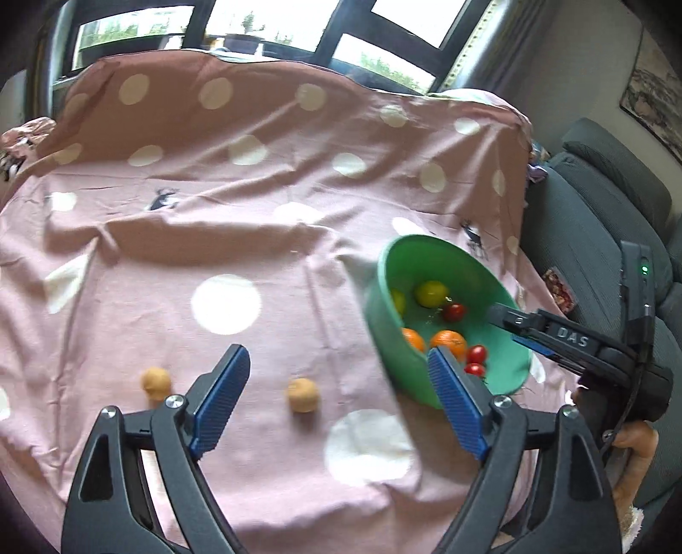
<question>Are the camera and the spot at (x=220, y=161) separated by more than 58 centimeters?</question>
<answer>no</answer>
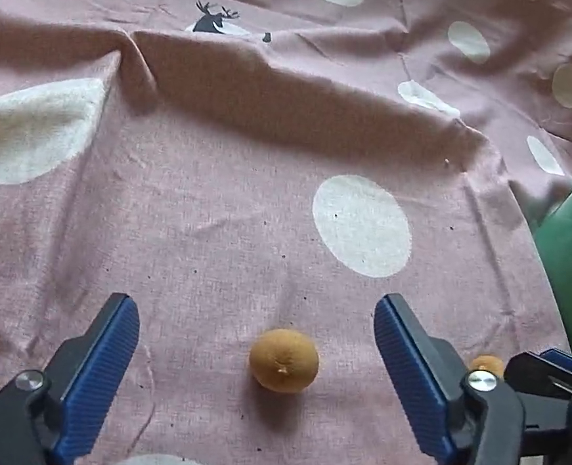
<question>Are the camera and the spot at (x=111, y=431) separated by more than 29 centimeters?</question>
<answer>no</answer>
